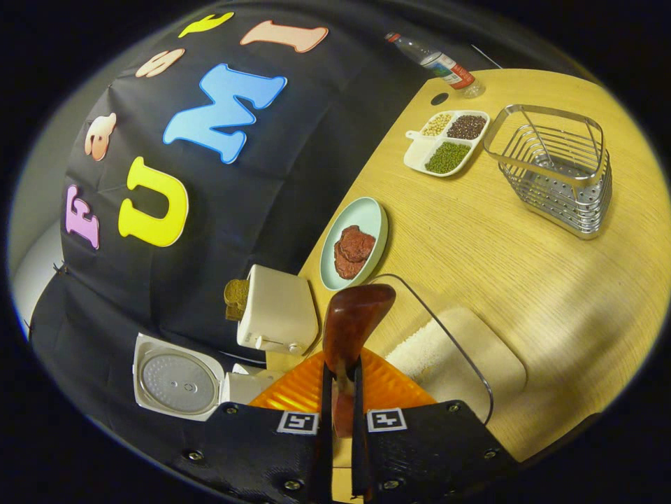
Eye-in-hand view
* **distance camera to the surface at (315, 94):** 19.7 inches
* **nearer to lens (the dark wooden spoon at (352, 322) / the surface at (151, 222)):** the dark wooden spoon at (352, 322)
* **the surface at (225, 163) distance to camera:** 22.6 inches
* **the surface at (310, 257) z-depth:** 27.6 inches
